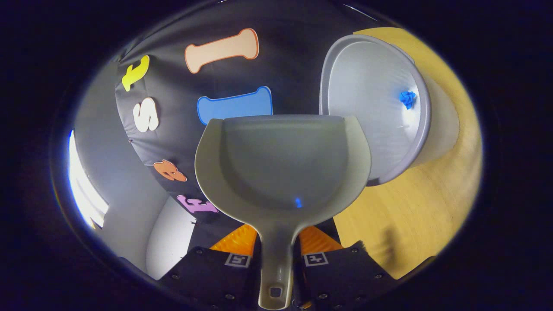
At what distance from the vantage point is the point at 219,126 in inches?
7.04

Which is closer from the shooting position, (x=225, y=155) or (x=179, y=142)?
(x=225, y=155)

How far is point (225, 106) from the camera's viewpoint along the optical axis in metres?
0.41

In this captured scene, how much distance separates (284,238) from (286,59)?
46.7 centimetres

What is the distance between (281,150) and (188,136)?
19.51 inches

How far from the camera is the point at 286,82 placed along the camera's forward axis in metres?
0.36

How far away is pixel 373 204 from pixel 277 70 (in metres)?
0.60

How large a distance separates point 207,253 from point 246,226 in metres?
0.05

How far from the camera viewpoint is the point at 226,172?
161 millimetres

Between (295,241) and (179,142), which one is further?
(179,142)

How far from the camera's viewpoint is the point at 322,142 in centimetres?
17.0

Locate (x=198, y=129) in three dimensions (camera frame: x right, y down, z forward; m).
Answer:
(-0.305, -0.130, 0.466)

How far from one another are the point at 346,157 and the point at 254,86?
37.0 cm

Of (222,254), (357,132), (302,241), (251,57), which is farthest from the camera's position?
(251,57)

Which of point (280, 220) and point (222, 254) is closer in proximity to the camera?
point (222, 254)

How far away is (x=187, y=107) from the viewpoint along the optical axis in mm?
404

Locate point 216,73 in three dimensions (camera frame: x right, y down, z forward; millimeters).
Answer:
(-199, -315, 336)

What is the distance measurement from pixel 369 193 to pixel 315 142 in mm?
416

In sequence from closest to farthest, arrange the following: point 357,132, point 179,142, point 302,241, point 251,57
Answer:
point 302,241 → point 357,132 → point 251,57 → point 179,142

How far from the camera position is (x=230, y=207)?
4.82 inches

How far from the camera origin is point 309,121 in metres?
0.17

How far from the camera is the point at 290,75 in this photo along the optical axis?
34.9cm

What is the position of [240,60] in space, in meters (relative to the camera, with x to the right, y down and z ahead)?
(-0.113, -0.345, 0.313)
